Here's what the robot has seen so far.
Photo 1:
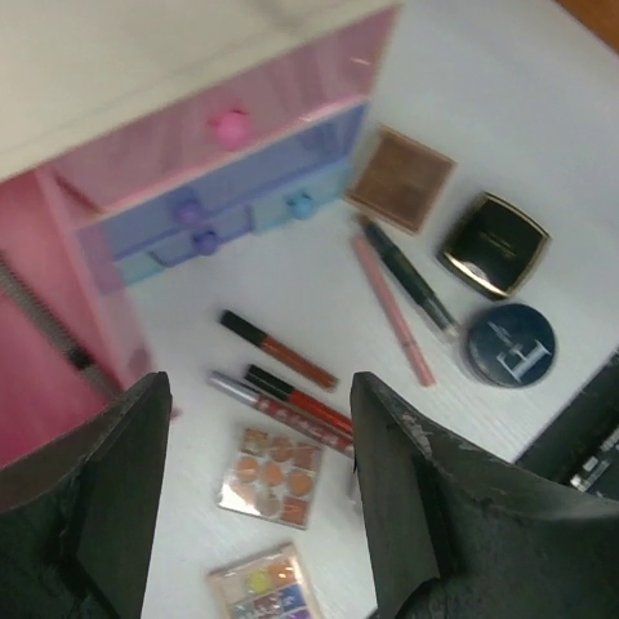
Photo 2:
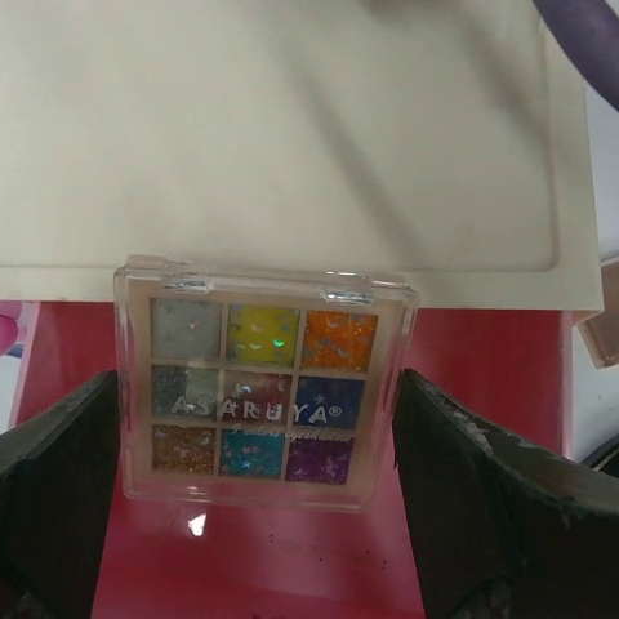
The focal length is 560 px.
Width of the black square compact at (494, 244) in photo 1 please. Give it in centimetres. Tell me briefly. It measures about 6.5 cm.
